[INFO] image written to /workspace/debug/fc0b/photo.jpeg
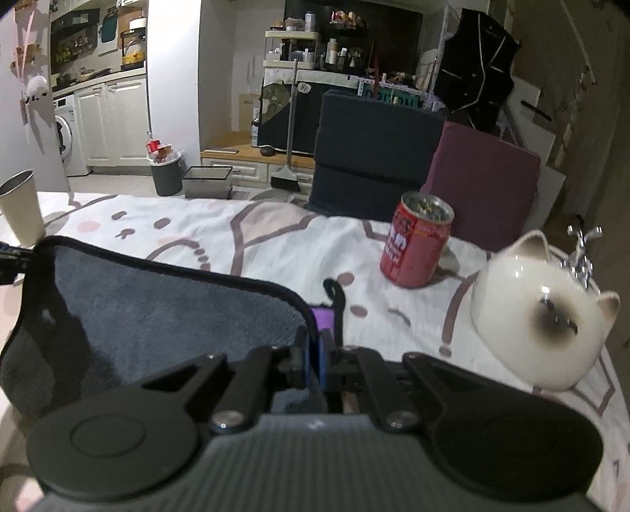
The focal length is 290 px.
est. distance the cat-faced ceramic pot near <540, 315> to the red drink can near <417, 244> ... 14.0 centimetres
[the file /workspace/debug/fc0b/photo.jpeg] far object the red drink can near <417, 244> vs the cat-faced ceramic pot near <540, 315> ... The red drink can
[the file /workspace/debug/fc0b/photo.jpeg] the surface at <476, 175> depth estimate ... 138.6 centimetres
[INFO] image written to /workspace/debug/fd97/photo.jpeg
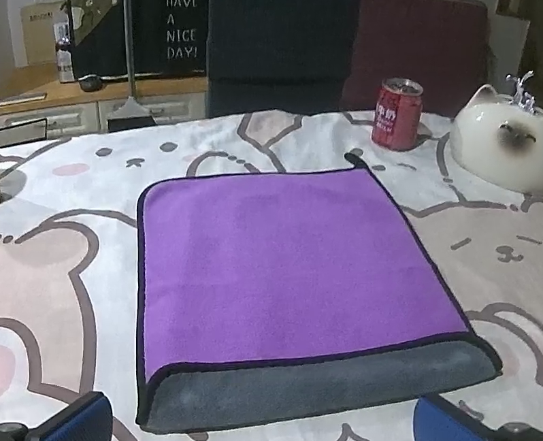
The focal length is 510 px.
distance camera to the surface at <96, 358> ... 38.4 centimetres
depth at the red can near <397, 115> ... 67.2 centimetres
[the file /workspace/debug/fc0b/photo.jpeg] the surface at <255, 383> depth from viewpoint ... 7.3 centimetres
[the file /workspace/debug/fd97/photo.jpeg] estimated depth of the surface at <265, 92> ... 133.5 centimetres
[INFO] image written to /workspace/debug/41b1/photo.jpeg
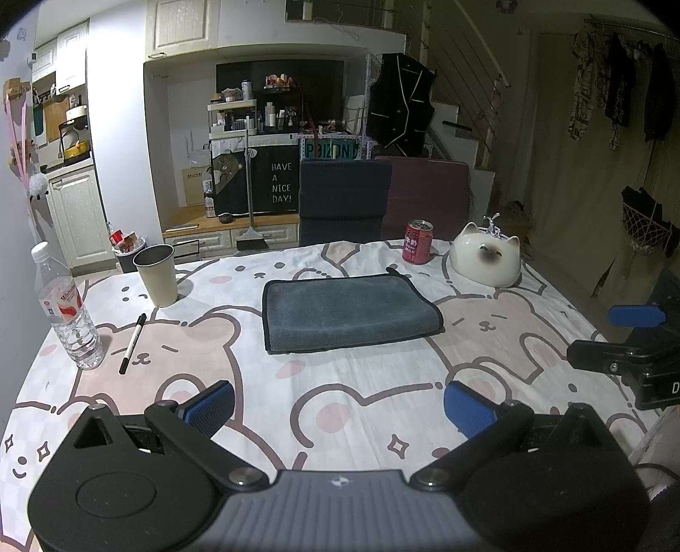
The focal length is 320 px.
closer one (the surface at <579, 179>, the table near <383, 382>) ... The table near <383, 382>
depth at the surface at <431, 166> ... 188.6 centimetres
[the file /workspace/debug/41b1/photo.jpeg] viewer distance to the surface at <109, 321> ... 50.5 centimetres
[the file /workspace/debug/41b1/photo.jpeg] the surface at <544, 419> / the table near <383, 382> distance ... 36.5 centimetres
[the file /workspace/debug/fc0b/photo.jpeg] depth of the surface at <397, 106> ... 74.5 centimetres
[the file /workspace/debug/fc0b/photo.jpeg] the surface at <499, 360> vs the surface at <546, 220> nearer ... The surface at <499, 360>
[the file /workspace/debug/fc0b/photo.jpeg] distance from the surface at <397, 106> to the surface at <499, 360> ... 75.7 centimetres
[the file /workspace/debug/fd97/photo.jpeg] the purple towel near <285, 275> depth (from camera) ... 47.6 centimetres
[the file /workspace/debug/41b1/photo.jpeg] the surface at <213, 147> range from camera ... 180.7 centimetres
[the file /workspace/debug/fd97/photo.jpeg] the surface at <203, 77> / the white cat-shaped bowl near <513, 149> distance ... 179.3 centimetres
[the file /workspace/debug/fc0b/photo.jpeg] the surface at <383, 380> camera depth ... 7.4 centimetres
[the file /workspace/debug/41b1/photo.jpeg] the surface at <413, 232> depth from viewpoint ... 68.1 centimetres
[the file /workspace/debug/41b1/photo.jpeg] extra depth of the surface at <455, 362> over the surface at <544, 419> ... 39.4 centimetres
